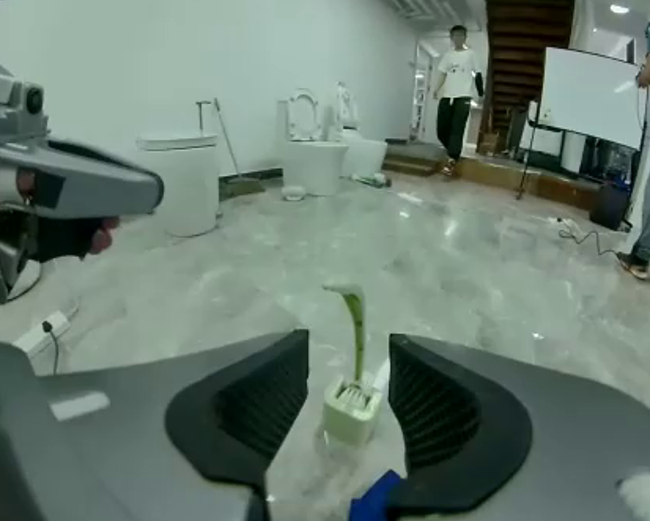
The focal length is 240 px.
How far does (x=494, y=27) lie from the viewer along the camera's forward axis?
1.903 meters

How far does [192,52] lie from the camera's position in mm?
1191

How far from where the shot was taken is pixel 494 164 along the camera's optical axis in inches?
92.01

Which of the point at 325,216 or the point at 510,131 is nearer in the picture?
the point at 325,216

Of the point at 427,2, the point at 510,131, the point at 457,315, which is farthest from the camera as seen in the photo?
the point at 510,131

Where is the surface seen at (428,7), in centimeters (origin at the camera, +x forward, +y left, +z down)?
(200.3, -143.7, -360.5)

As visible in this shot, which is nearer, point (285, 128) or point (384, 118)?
point (285, 128)

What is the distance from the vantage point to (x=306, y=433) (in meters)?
0.431

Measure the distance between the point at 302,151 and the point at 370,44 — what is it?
229.6cm

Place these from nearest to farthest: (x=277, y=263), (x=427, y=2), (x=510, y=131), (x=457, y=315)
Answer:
(x=457, y=315) → (x=277, y=263) → (x=427, y=2) → (x=510, y=131)

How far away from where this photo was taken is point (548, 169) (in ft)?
7.788

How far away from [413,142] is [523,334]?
4543 mm

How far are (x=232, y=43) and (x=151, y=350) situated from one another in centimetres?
206.6

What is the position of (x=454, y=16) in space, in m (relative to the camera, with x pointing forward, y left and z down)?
(2.134, -1.959, -3.733)

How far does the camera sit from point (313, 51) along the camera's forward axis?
6.033 ft

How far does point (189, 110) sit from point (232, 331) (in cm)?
164.9

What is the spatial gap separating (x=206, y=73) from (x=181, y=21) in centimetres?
43.2

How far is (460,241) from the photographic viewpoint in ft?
3.692

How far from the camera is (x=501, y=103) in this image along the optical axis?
10.624ft

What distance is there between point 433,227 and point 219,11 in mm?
2208

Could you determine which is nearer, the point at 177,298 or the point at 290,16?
the point at 177,298

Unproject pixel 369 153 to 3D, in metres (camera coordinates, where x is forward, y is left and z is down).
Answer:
(2.073, -0.414, -1.019)

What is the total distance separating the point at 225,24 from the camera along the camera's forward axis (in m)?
1.206
